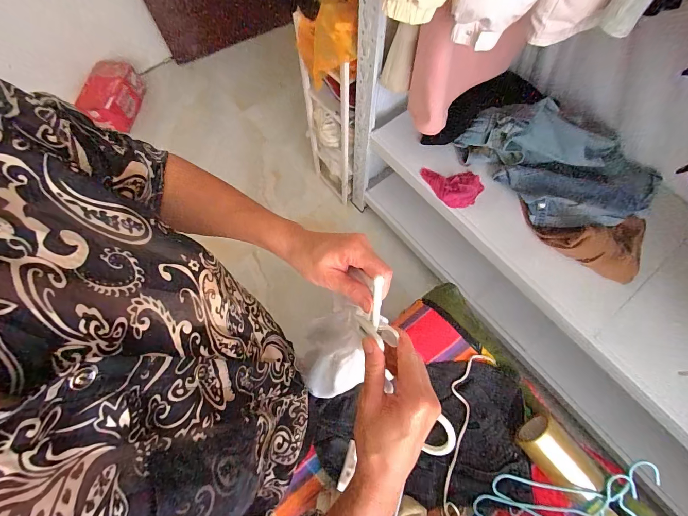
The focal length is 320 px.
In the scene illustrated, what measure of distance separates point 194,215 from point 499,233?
0.966 meters

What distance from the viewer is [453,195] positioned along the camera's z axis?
1020 millimetres

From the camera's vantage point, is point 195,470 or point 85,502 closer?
point 85,502

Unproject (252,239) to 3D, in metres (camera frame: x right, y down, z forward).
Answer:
(-0.111, -0.022, 0.395)

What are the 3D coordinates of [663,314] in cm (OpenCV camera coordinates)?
(89.6, 15.8, 91.1)

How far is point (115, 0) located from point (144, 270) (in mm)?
2057

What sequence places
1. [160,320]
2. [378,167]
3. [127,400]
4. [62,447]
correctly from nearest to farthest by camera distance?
1. [62,447]
2. [127,400]
3. [160,320]
4. [378,167]

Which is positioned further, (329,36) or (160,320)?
(329,36)

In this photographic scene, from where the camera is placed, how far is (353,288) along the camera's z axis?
0.342m

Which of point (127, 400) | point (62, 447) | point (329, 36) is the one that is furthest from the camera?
point (329, 36)

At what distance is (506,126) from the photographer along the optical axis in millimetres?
1001

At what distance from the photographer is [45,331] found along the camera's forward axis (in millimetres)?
174

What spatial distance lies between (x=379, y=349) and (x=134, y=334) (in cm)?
21.1

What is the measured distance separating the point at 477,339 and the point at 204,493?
0.778m

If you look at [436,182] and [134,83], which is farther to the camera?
[134,83]

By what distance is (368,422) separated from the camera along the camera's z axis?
11.70 inches

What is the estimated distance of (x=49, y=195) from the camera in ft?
0.676

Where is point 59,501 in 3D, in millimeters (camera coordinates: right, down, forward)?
(-139, 119, 159)

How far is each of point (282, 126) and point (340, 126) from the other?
0.723 metres

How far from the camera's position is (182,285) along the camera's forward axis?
0.260 metres

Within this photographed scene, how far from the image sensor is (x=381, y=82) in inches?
36.97

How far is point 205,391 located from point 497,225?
3.417 ft

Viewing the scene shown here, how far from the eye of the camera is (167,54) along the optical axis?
185.0cm
